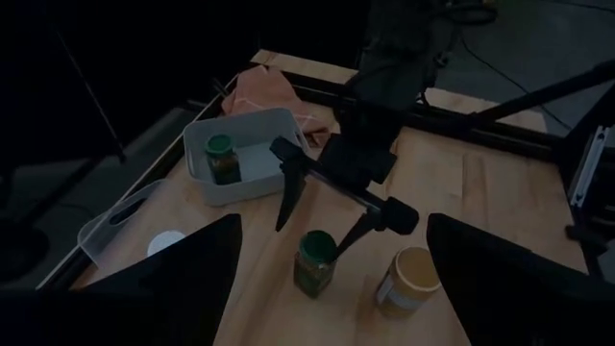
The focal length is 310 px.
pre-approach end effector alignment for the lid at [317, 245] (centimetres; count right and up as positive): -0.1, -15.1
forward reach from the gripper tips to the lid at [317, 245] (centimetres): 22.7
